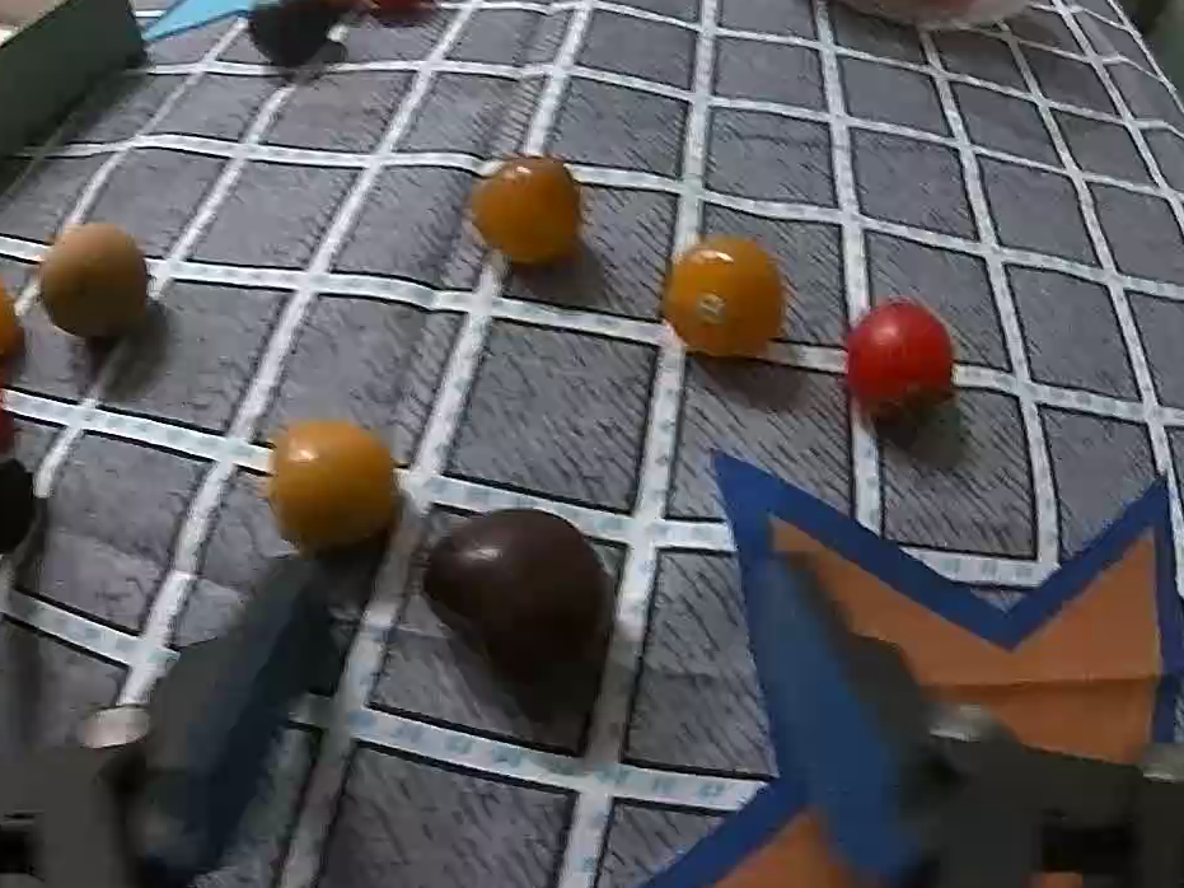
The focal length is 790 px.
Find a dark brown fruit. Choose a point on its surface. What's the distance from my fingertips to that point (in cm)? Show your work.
Where the fingertips would meet: pixel (540, 587), depth: about 12.9 cm
Dark brown fruit: pixel (522, 583), depth: about 10.6 cm
Forward = object depth - fingertip depth = 10.6 - 12.9 = -2.3 cm
Right of the fingertips: about -0.3 cm
Down from the fingertips: about -0.7 cm
Distance = sqrt(forward^2 + right^2 + down^2) = sqrt((-2.3)^2 + (-0.3)^2 + (-0.7)^2) = 2.4 cm
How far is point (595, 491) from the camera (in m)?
0.14
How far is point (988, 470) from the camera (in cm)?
13.5
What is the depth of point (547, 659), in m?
0.11
